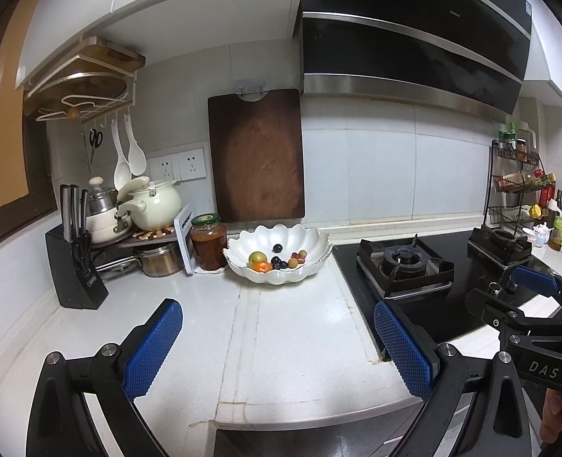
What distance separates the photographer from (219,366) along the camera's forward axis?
33.4cm

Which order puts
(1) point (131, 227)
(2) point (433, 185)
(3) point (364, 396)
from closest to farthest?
1. (3) point (364, 396)
2. (1) point (131, 227)
3. (2) point (433, 185)

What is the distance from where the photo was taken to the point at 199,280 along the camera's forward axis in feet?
1.945

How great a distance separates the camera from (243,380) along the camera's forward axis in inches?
12.11

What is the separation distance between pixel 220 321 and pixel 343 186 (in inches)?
21.26

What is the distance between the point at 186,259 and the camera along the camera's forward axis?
1.909ft

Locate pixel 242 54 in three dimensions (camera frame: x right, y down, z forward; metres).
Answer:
(-0.115, -0.527, 0.558)

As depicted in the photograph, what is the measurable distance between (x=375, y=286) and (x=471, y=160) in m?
0.724

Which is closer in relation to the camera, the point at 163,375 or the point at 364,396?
the point at 364,396

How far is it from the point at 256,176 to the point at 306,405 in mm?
588

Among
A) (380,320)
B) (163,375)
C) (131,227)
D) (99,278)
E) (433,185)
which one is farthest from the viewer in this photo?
(433,185)

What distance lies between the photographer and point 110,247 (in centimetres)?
53.9

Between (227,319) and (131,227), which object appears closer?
(227,319)

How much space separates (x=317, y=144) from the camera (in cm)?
67.4

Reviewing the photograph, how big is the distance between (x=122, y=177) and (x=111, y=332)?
0.438m

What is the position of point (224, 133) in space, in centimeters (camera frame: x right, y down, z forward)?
(-16.2, -27.5, 62.7)

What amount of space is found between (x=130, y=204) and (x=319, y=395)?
57.7cm

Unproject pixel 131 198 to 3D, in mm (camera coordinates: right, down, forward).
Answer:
(-416, -87, 556)

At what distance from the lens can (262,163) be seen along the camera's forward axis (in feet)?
2.170

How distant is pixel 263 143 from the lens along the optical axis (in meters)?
0.642

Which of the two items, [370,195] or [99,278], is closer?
[99,278]

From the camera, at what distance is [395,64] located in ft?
1.507

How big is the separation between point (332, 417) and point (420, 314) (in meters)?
0.276
